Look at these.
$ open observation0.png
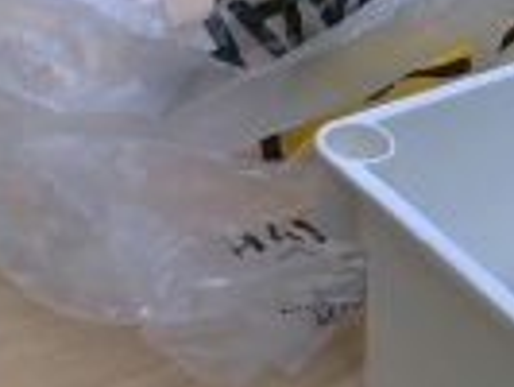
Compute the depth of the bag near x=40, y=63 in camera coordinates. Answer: 22.3 centimeters
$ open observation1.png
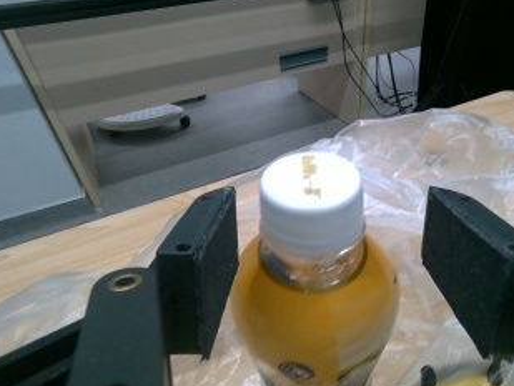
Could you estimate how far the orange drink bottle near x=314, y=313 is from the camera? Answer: 10.5 centimeters
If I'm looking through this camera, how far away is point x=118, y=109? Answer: 125.8 centimeters
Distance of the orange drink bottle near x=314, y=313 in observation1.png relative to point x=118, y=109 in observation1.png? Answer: 128.7 centimeters
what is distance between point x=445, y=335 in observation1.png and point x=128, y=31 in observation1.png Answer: 122.7 centimeters
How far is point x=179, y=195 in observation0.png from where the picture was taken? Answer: 24.0 centimeters
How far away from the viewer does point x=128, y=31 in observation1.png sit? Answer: 113.6 centimeters
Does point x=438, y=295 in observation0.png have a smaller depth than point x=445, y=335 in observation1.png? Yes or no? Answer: no
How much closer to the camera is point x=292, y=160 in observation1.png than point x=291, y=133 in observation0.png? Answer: 14.3 centimeters
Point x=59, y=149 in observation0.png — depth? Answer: 22.3 centimeters
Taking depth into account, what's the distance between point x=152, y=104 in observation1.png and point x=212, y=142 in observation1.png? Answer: 46.7 centimeters
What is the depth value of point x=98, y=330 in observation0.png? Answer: 25.5 centimeters
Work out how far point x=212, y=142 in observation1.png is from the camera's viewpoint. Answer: 172.8 centimeters
